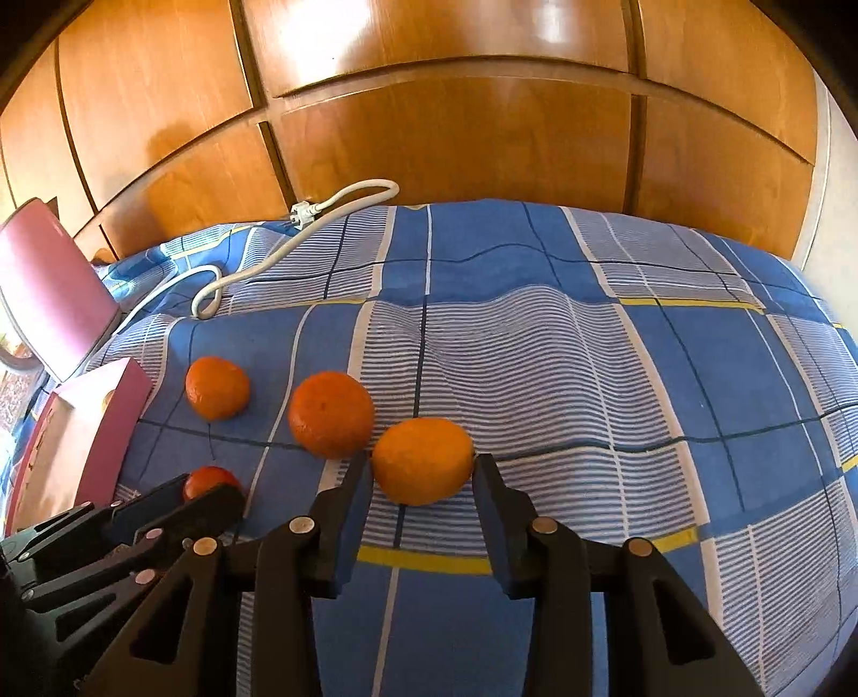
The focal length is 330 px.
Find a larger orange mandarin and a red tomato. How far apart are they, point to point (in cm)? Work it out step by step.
Larger orange mandarin: pixel (332, 410), depth ≈ 13.2 cm
Red tomato: pixel (207, 477), depth ≈ 12.1 cm
Difference in the image plane ≈ 6.8 cm
Depth difference = 13.2 − 12.1 = 1.1 cm
Straight-line distance = √(difference in the image plane² + depth difference²) = √(6.8² + 1.1²) = 6.9 cm
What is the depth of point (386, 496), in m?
0.13
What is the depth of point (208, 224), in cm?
33.7
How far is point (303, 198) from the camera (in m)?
0.32
